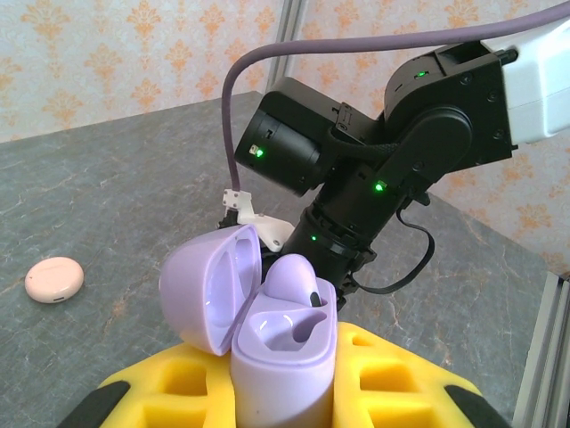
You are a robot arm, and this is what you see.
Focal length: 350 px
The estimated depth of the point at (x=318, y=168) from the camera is 9 inches.
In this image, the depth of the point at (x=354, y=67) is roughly 29 inches.
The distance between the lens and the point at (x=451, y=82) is 7 inches.
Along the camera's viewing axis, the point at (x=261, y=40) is 31 inches out.
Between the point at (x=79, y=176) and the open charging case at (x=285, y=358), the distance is 20 inches.
